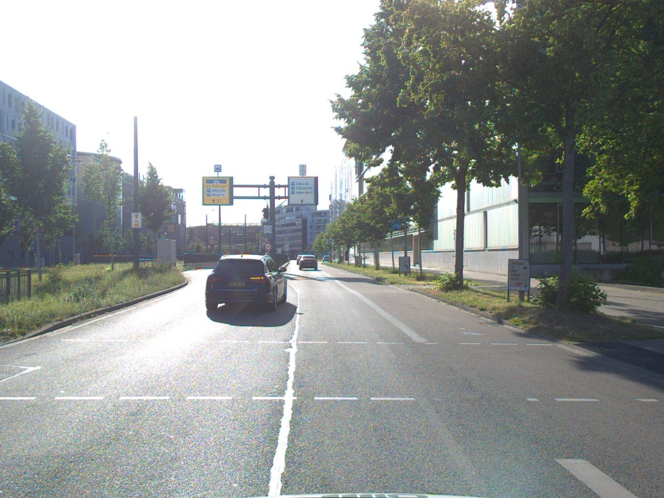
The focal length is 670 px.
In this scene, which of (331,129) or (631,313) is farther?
(331,129)

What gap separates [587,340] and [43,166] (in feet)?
67.4

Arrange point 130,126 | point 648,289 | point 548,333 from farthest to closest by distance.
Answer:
point 130,126
point 648,289
point 548,333

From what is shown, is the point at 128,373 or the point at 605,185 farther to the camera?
the point at 605,185

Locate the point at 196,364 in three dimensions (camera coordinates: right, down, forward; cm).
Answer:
(-194, 157, 962)

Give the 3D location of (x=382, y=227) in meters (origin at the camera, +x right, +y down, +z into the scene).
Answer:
(3.45, -1.43, 46.30)

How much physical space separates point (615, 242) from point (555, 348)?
26249 millimetres

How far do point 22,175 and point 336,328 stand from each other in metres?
16.4

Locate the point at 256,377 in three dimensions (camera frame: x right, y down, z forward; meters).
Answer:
(-0.97, 1.57, 8.63)

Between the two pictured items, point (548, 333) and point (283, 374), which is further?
point (548, 333)

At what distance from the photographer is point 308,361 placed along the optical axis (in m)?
10.0

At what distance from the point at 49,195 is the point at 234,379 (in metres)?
20.2

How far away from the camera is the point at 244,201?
56628mm

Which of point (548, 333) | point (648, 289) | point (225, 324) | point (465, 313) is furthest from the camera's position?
point (648, 289)

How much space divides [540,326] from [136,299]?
12.3m

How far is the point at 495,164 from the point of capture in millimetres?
22863

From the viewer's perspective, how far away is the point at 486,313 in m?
17.2

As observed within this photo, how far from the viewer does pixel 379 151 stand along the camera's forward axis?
27.1m

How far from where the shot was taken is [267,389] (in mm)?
7921

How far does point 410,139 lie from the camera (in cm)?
2174

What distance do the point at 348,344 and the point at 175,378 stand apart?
13.0 ft

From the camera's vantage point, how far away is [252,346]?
11410mm

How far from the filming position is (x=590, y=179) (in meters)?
30.6
